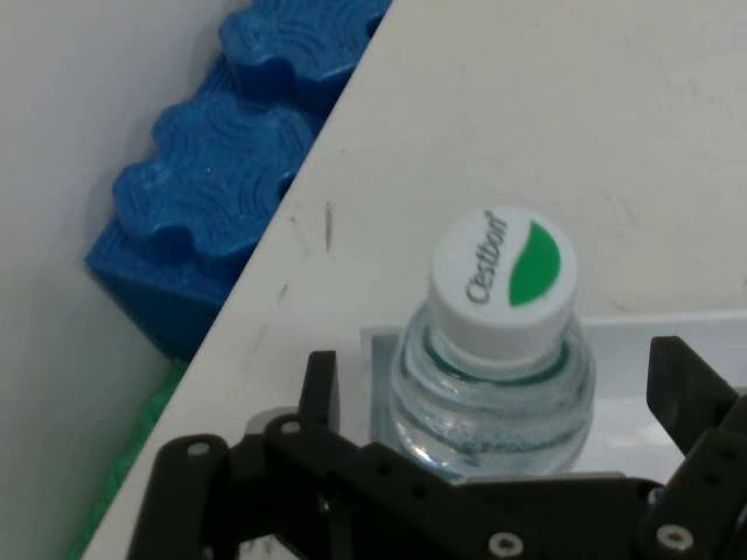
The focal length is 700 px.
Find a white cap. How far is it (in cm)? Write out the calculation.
Pixel: (504, 268)
Edges: (494, 360), (511, 208)
Apparent size = √((511 − 494)² + (360 − 208)²) = 153 px
Physical size ≈ 3.4 cm
Distance from the camera = focal length × physical size / apparent size = 700 × 3.4 / 153 = 15.6 cm
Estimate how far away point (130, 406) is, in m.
0.590
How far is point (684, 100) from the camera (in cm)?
40.7
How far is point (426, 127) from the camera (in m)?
0.414
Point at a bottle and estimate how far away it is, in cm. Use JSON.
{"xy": [494, 364], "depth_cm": 15.6}
